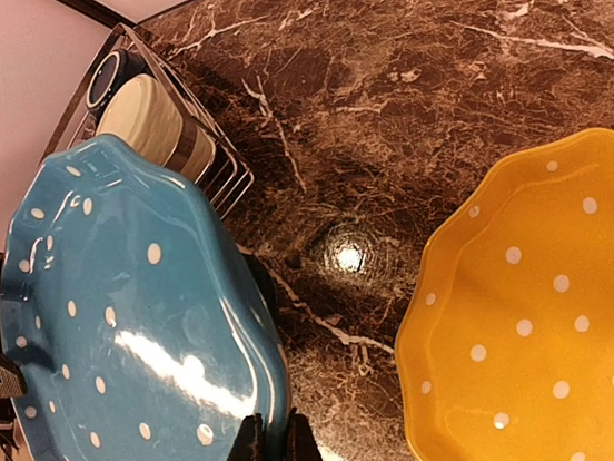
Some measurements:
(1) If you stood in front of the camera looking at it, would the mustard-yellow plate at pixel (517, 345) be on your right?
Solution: no
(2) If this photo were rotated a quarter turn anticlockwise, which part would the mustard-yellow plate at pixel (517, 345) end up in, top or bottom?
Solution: top
